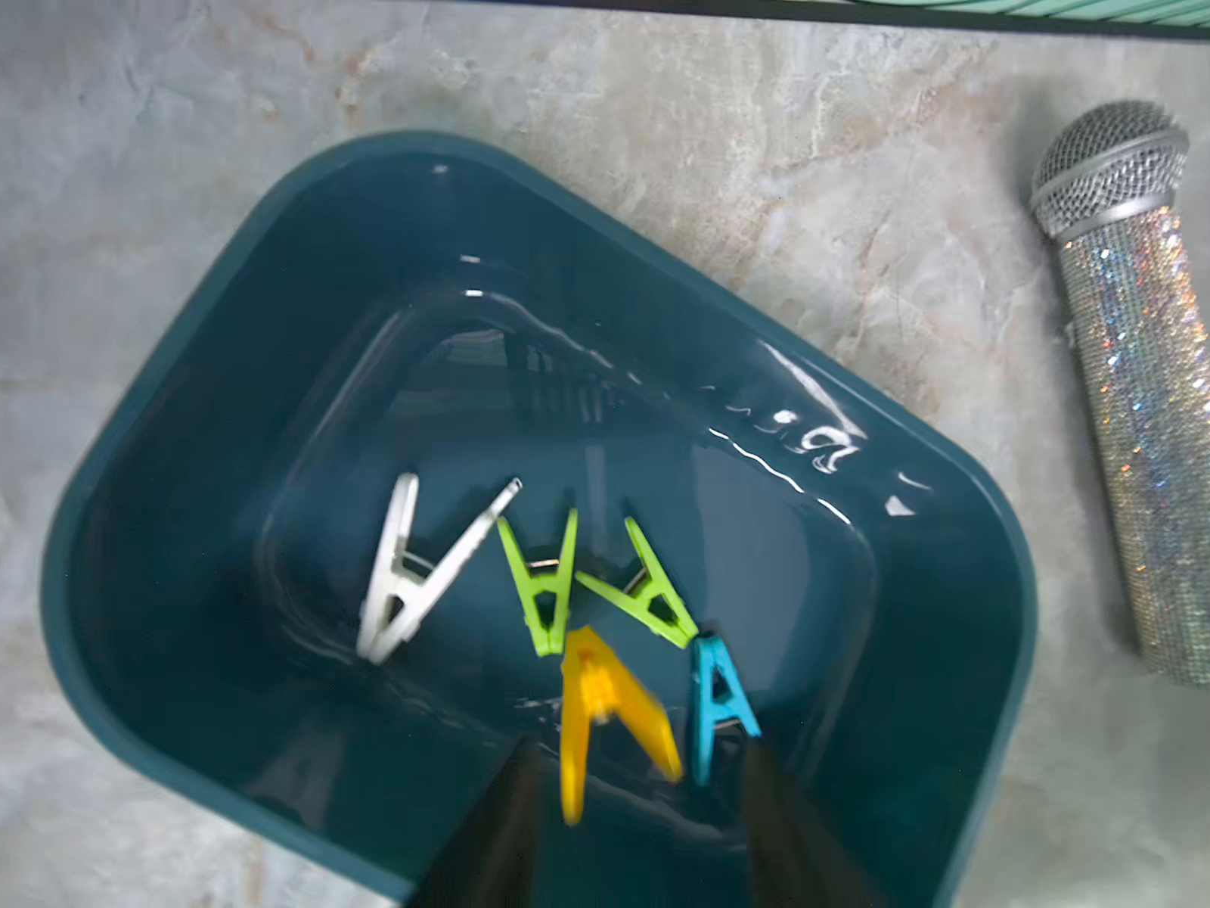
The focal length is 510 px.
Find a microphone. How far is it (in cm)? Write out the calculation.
Position in the image: (1149, 440)
Endpoints: (1098, 106), (1194, 683)
Apparent size = sqrt((1194 - 1098)^2 + (683 - 106)^2) = 585 px
Physical size: about 22.9 cm
Depth = focal length * physical size / apparent size = 510 * 22.9 / 585 = 20.0 cm
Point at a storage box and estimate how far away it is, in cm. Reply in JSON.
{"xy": [199, 408], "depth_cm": 13.3}
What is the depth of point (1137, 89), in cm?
26.1
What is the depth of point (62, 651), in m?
0.113
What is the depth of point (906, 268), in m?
0.230
